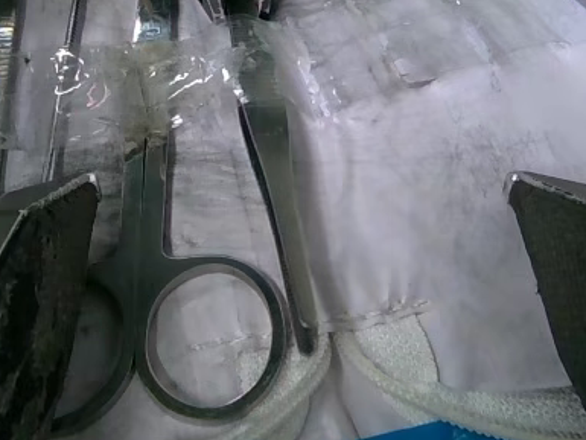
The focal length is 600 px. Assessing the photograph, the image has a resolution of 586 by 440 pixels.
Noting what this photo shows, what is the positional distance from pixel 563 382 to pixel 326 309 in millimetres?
36

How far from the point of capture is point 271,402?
0.09 meters

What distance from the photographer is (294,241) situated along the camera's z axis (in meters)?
0.10

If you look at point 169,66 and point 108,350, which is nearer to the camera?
point 108,350

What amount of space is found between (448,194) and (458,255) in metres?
0.01

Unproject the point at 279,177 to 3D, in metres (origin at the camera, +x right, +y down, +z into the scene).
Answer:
(-0.003, -0.008, 0.111)

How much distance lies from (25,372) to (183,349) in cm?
2.9

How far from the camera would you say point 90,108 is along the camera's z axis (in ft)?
0.38

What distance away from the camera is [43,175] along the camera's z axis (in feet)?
0.35

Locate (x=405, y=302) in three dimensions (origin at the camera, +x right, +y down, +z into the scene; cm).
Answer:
(1.8, 1.3, 10.0)

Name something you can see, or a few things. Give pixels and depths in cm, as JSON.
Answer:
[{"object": "scissors", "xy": [157, 253], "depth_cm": 10.2}]

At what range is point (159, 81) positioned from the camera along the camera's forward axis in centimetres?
12.3

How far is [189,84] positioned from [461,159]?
0.06m

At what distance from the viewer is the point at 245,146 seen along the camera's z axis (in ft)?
0.38

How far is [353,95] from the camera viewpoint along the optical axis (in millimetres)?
125

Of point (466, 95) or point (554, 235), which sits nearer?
point (554, 235)

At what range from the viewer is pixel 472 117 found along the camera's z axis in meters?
0.12
